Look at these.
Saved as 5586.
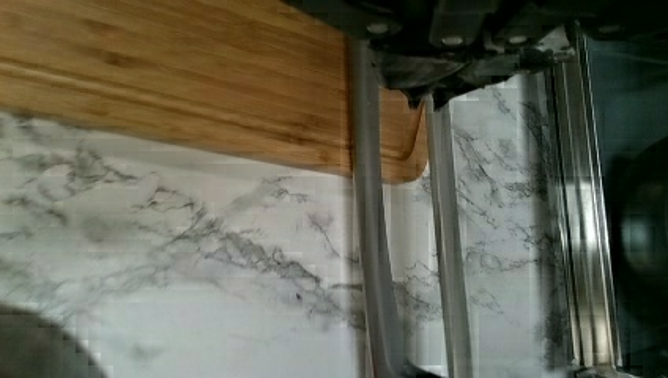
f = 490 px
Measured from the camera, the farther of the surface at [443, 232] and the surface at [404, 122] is the surface at [404, 122].
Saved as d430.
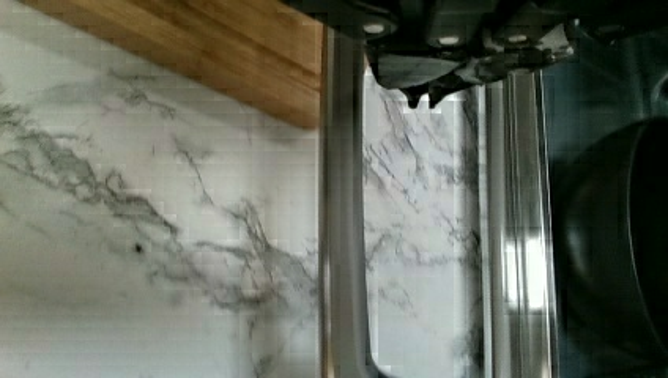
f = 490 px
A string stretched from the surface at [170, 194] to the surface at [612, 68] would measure 41.6 centimetres.
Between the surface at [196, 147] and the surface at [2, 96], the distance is 7.7 centimetres.
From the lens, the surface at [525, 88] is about 32.6 centimetres away.
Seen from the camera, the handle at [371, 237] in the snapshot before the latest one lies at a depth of 30.3 centimetres.
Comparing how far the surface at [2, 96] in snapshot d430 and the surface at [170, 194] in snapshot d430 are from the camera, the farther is the surface at [170, 194] in snapshot d430.
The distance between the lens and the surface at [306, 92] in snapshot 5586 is 31.4 centimetres.
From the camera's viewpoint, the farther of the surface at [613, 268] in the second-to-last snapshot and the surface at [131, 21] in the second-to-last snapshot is the surface at [613, 268] in the second-to-last snapshot.
